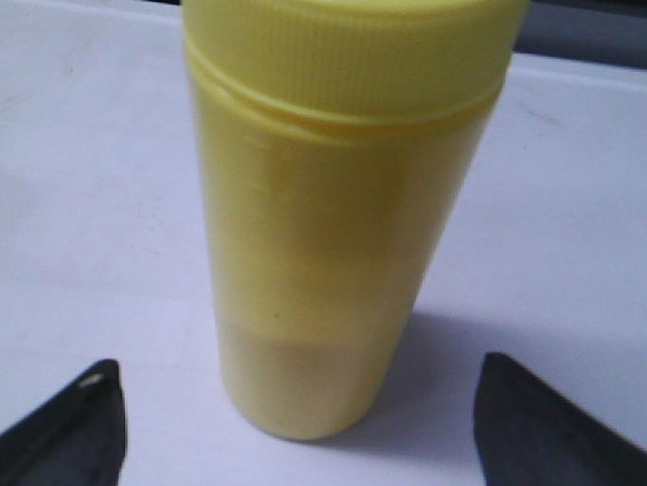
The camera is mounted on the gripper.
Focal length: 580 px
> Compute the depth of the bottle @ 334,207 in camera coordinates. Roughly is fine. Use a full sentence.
From where the picture was taken, the bottle @ 334,207 is about 116 mm away.
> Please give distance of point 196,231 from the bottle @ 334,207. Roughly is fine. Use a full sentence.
Taking depth into account, point 196,231 and the bottle @ 334,207 are 161 mm apart.
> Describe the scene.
A yellow plastic container with a ridged yellow lid stands on a pale, whitish surface. Two dark, out-of-focus gripper fingers show at the lower left and lower right corners. A soft shadow falls to the right of the container.
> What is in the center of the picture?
It is a yellow plastic container with a ridged lid.
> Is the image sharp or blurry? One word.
Blurry
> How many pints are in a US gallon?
Eight pints
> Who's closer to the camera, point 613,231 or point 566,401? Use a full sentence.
Out of point 613,231 and point 566,401, closest to the camera is point 566,401.
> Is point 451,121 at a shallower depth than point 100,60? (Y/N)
Y
